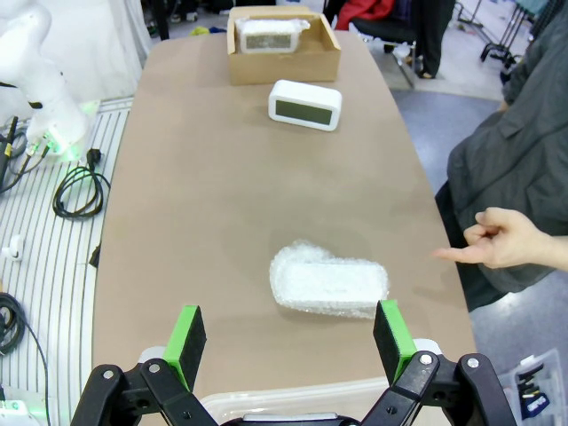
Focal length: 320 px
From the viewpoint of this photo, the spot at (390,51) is 238.0 centimeters away.
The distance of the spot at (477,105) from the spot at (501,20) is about 256.4 centimeters.
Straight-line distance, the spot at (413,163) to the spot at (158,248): 49.2 centimeters.
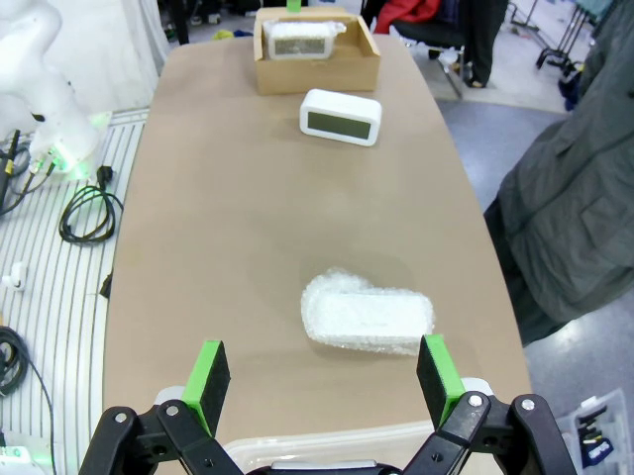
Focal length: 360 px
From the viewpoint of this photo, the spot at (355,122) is 57.7 centimeters away.
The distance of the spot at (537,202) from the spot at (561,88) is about 276.2 centimeters.
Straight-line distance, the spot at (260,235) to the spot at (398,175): 25.3 centimeters.
